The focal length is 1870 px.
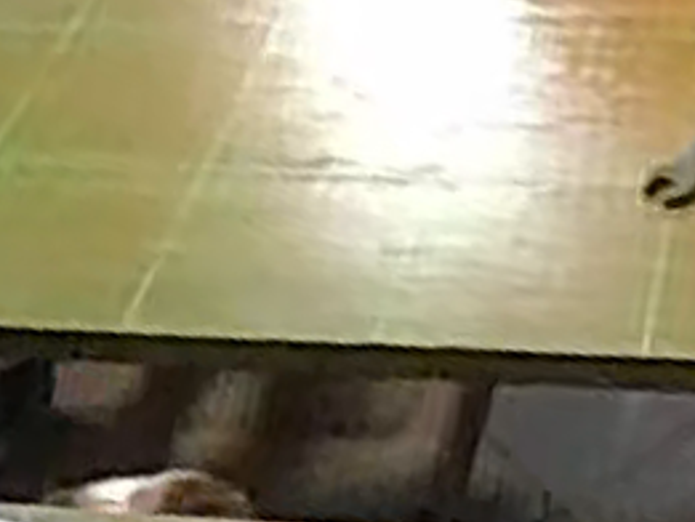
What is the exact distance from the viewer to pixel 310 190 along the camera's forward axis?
0.78m

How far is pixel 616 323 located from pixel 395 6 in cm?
25.6

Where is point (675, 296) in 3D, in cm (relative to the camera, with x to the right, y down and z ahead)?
(12.1, 1.4, 68.8)

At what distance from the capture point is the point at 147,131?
0.85m

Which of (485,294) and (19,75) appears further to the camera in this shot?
(19,75)

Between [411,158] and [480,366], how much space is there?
119mm

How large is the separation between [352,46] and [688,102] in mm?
166

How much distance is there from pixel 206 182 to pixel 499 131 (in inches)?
5.07

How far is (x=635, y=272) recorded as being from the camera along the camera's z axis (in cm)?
70.2

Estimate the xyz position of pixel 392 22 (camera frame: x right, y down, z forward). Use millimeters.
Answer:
(21, -111, 872)

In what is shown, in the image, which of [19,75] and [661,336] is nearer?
[661,336]

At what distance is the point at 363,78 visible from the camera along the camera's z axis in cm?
84.1

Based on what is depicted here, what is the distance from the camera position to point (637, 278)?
2.296 ft

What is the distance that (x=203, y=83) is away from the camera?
873mm

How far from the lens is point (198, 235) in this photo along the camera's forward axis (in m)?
0.78

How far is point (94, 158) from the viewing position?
2.763 feet

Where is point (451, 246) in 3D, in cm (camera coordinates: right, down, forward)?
(4.1, -0.6, 73.9)

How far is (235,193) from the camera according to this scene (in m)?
0.80

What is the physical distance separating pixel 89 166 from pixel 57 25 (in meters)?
0.10

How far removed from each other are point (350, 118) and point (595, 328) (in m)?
0.18
